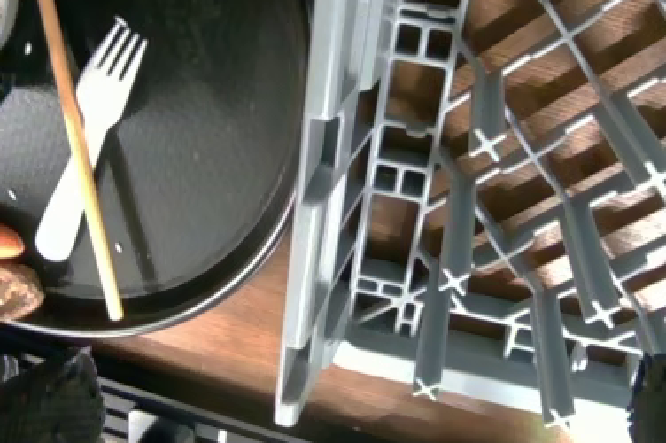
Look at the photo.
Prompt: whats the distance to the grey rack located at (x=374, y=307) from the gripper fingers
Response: 21.9 cm

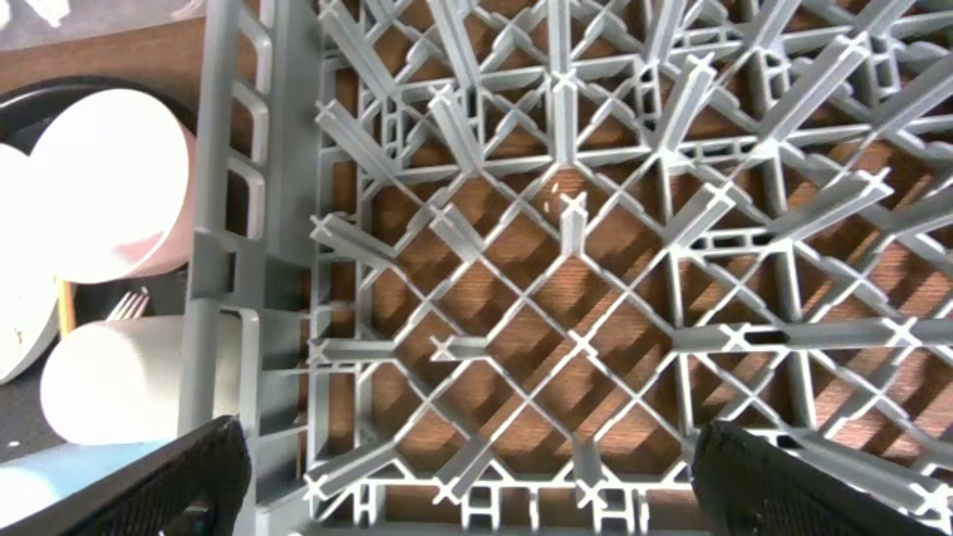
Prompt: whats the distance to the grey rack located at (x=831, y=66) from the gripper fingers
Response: 20.0 cm

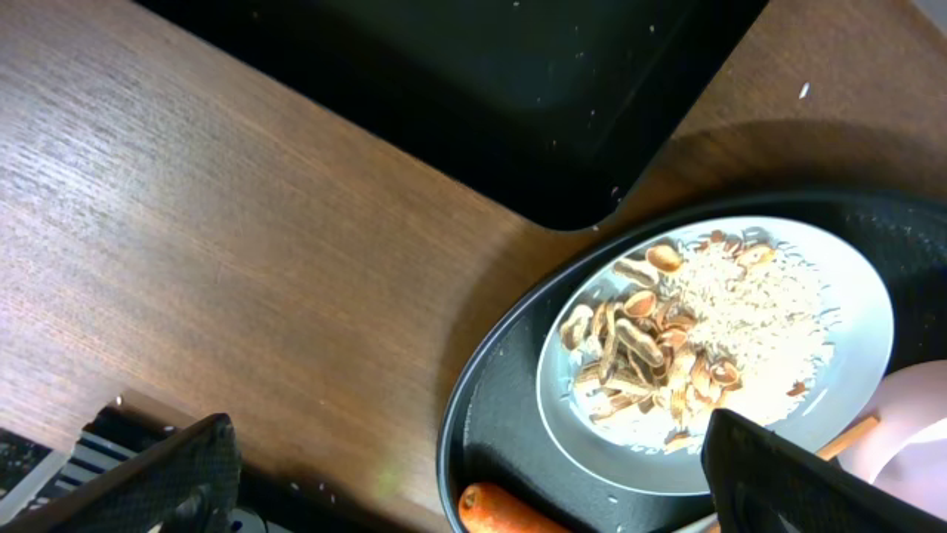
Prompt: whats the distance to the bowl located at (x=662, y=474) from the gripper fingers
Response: 27.5 cm

